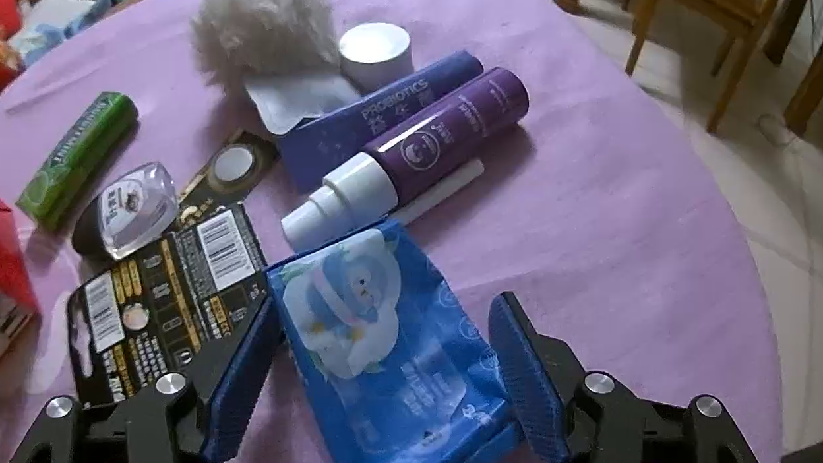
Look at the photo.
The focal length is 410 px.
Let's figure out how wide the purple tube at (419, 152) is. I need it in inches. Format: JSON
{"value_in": 0.9}

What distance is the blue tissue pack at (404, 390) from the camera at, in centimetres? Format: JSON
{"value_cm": 9.4}

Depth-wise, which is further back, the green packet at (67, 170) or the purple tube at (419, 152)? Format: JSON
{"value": "green packet"}

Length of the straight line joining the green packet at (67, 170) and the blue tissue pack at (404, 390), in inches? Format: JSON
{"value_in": 7.0}

